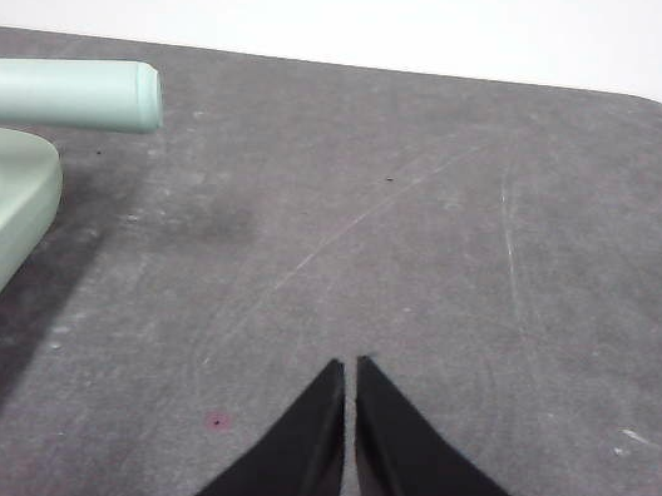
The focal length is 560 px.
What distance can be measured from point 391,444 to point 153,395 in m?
0.201

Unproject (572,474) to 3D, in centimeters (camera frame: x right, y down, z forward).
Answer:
(10.7, 10.0, 24.9)

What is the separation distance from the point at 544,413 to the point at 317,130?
336 millimetres

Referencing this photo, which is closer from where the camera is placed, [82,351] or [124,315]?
[82,351]

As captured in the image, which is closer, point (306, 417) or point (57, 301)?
point (306, 417)

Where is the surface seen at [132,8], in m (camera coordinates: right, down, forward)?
(-0.234, -0.284, 0.676)

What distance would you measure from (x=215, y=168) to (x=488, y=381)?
0.872ft

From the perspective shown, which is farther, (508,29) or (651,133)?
(508,29)

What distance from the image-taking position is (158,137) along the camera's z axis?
47.8 cm

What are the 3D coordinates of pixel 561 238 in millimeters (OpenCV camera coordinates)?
(169, -7, 412)

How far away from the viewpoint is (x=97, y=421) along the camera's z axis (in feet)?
0.809

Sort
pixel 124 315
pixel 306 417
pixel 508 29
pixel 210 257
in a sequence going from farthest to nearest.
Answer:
pixel 508 29, pixel 210 257, pixel 124 315, pixel 306 417

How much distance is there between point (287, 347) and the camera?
0.294m

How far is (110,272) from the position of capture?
32.9 centimetres

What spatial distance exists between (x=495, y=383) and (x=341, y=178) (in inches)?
8.68

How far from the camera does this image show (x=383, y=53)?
2.279 feet

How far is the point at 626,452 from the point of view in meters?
0.261

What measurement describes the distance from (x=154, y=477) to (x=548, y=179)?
400 millimetres

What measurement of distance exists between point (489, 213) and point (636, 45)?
0.414 m

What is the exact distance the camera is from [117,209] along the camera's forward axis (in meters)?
0.383

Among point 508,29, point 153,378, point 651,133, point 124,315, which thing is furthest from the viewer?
point 508,29

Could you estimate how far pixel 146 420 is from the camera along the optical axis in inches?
9.83

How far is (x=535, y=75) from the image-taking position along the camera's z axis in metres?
0.702
